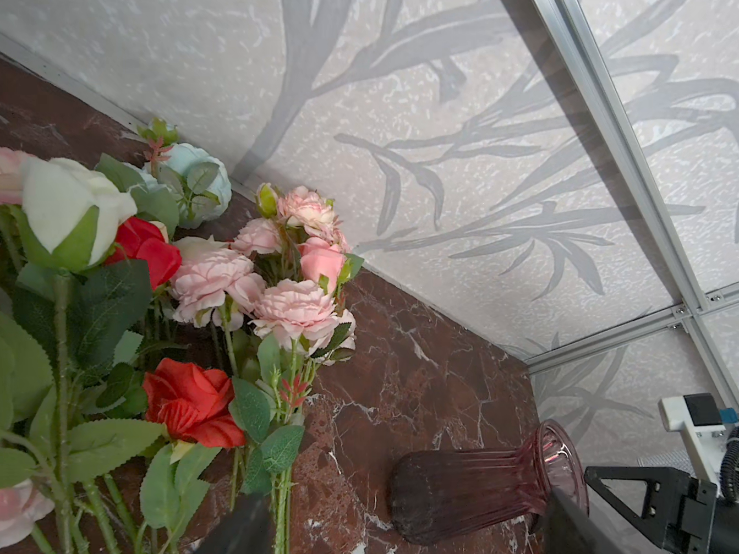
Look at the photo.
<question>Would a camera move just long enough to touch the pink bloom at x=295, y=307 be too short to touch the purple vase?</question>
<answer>yes</answer>
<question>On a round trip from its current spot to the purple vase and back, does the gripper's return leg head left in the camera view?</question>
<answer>yes</answer>
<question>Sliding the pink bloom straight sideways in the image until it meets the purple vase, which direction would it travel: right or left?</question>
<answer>right</answer>
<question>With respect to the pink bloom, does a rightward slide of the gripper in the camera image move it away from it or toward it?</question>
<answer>away from it</answer>
